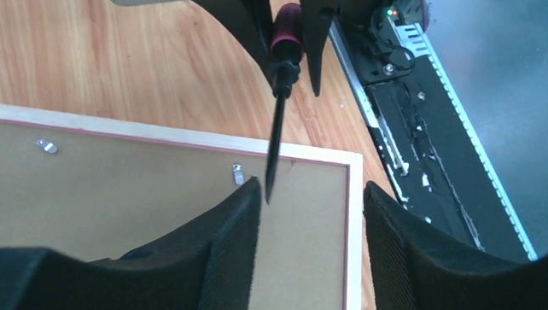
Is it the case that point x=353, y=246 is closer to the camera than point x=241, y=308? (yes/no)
no

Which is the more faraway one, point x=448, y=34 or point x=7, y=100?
point x=448, y=34

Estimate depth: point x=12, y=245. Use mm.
approximately 320mm

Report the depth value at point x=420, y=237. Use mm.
approximately 87mm

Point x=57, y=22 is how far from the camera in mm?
approximately 404mm

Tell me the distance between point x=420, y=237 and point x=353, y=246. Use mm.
approximately 273mm

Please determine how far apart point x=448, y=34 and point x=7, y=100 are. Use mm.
approximately 508mm

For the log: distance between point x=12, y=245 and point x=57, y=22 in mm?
approximately 229mm

